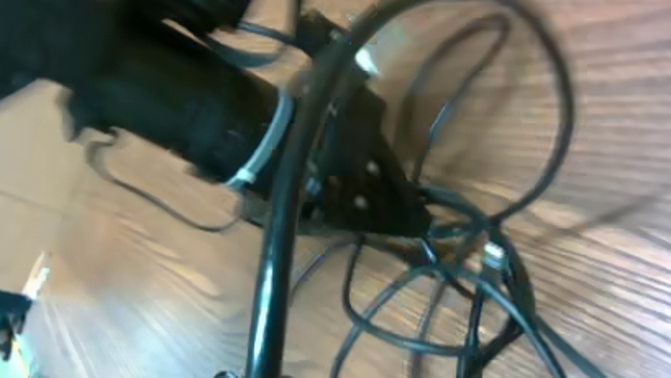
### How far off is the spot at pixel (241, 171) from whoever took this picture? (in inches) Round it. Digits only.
10

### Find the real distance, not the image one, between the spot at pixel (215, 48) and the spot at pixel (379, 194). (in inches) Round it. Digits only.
5

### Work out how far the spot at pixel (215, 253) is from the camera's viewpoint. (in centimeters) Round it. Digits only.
52

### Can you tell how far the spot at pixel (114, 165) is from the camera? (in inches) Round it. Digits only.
30

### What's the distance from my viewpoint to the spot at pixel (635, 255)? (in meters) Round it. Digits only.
0.29

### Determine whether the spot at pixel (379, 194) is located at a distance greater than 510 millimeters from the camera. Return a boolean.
False

